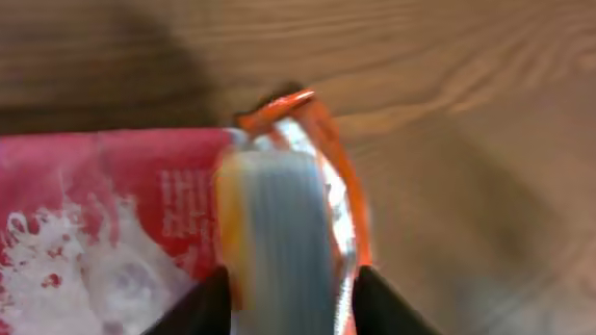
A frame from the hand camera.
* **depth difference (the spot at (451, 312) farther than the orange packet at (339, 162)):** 3.4 centimeters
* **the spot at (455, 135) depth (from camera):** 26.8 centimeters
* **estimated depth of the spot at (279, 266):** 9.3 centimeters
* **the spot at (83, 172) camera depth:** 10.4 centimeters
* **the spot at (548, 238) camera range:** 30.8 centimeters
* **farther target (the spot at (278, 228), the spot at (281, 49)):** the spot at (281, 49)
